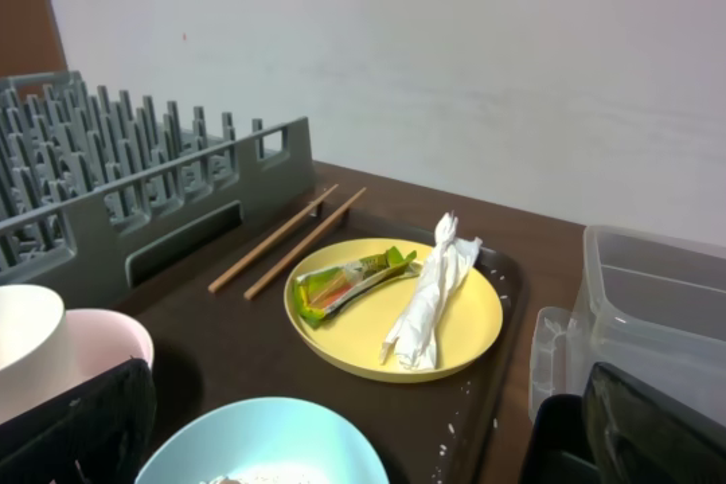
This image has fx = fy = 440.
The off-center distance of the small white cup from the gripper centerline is 0.16 m to the left.
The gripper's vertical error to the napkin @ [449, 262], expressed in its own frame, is 0.12 m down.
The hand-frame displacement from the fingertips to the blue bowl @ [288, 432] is 0.04 m to the left, 0.12 m down and 0.10 m forward.
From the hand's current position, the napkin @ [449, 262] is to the right.
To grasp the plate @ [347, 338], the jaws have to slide left.
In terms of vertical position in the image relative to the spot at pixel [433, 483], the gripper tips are further up.
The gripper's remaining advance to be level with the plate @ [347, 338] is 0.21 m.
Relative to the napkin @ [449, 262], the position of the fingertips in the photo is lower.
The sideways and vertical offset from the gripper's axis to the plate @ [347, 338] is 0.01 m to the left and 0.14 m down.
